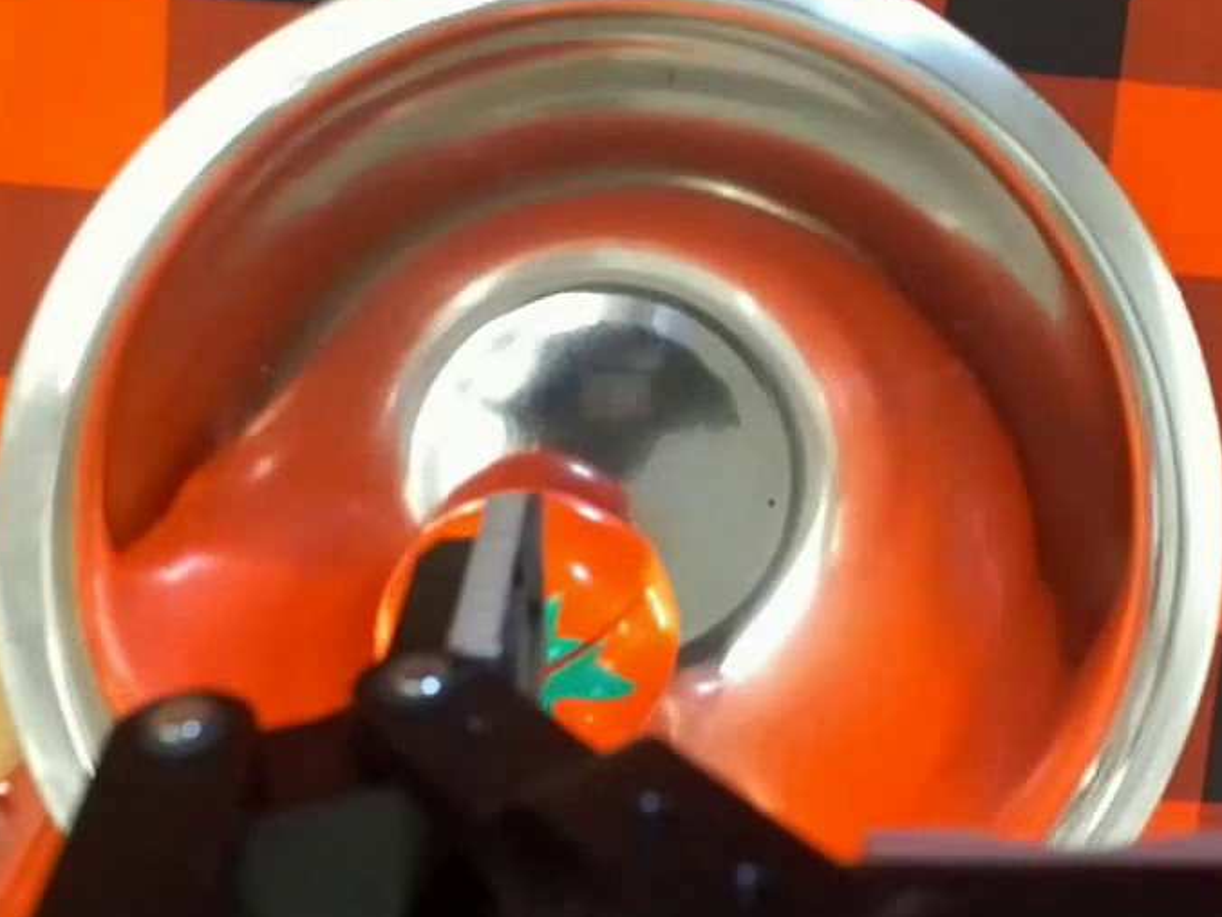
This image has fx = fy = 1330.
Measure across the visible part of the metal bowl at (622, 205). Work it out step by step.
True span ≈ 18.9 cm
Opposite edges: (16, 365), (1212, 407)
Apparent span = √((1212 − 16)² + (407 − 365)²) = 1197 px
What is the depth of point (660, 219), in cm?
26.3
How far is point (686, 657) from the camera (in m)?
0.28
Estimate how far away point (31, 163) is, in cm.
27.1
